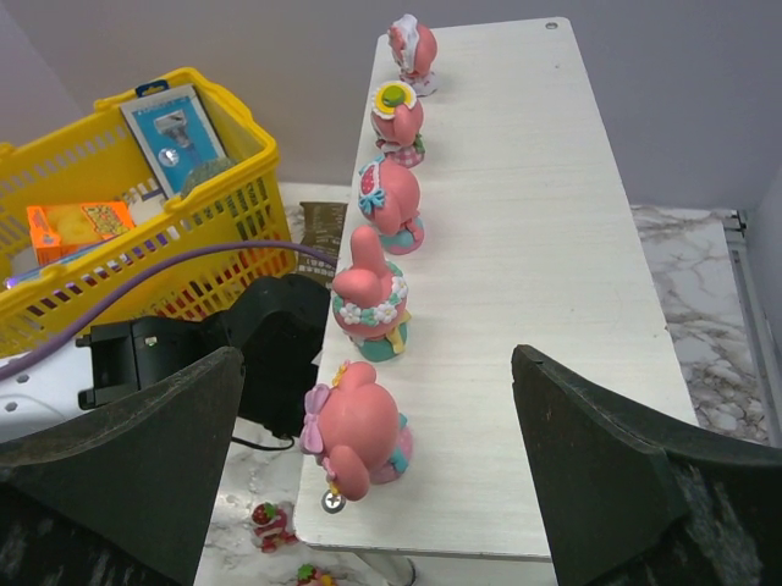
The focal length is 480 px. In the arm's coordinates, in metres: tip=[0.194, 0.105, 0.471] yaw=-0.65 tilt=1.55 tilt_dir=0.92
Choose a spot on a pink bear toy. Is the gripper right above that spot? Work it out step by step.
Pink bear toy: pixel (357, 434)
Going straight down, the gripper lands at: (446, 571)
Offset right in the image ≈ -0.018 m
Offset up in the image ≈ 0.002 m
Image right, in the arm's axes = (cos(yaw), sin(yaw)) = (cos(-0.65), sin(-0.65)) = (0.796, -0.605)
Image up, in the arm's axes = (-sin(yaw), cos(yaw)) = (0.605, 0.796)
Move = offset right × image right + offset up × image up = -0.018 × (0.796, -0.605) + 0.002 × (0.605, 0.796) = (-0.013, 0.012) m
Target = tip + move = (0.194, 0.105) + (-0.013, 0.012) = (0.181, 0.117) m
Distance to move = √((-0.013)² + 0.012²) = 0.018 m
Lined up (within 0.02 m)? 0.018 < 0.02, so yes
